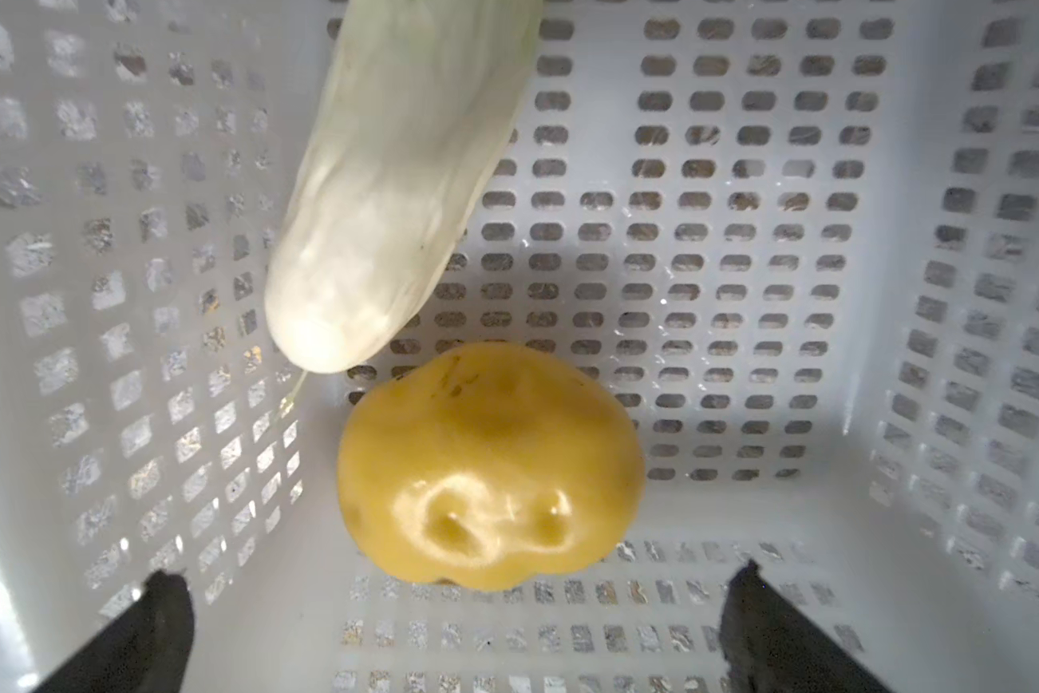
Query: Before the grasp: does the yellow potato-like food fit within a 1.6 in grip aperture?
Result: no
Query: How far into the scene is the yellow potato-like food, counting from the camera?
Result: 5.4 in from the camera.
